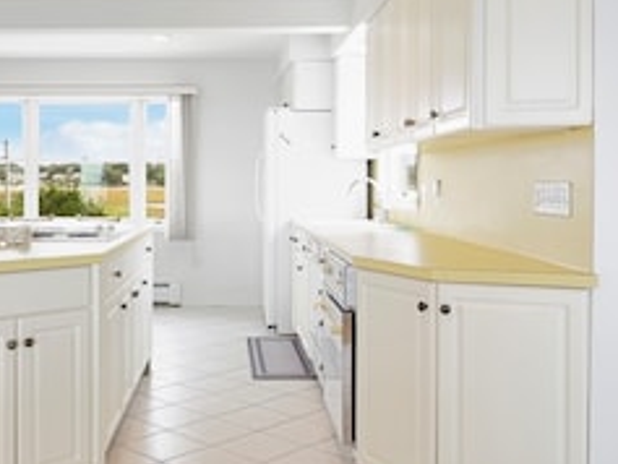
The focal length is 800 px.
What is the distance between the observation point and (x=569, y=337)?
2.66 m

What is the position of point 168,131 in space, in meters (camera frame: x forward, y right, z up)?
(7.57, -1.38, 0.98)

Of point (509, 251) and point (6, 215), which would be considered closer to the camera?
point (509, 251)

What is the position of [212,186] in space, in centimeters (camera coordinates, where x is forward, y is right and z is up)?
(765, -95, 45)

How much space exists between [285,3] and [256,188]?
2.71 metres

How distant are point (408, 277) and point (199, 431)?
1527 mm

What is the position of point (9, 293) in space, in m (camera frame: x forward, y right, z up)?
(2.70, -1.05, -0.21)

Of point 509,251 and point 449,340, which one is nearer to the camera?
point 449,340

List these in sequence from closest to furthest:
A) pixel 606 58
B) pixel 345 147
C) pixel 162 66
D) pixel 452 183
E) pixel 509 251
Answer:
pixel 606 58, pixel 509 251, pixel 452 183, pixel 345 147, pixel 162 66

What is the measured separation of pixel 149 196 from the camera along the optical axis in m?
7.69

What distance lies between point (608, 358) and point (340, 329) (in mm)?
1156

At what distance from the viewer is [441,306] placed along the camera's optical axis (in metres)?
2.74

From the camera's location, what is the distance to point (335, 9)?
517 centimetres

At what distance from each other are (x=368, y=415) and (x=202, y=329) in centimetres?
344

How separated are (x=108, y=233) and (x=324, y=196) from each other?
8.52 ft

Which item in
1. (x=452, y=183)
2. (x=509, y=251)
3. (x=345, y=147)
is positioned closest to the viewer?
(x=509, y=251)

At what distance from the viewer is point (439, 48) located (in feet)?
10.4

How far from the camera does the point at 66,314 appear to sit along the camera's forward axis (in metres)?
2.90

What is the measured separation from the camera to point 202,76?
7.54 metres

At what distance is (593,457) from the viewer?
8.80 ft

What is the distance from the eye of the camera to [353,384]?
330 centimetres

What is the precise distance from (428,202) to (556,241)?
5.37ft

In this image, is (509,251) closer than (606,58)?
No
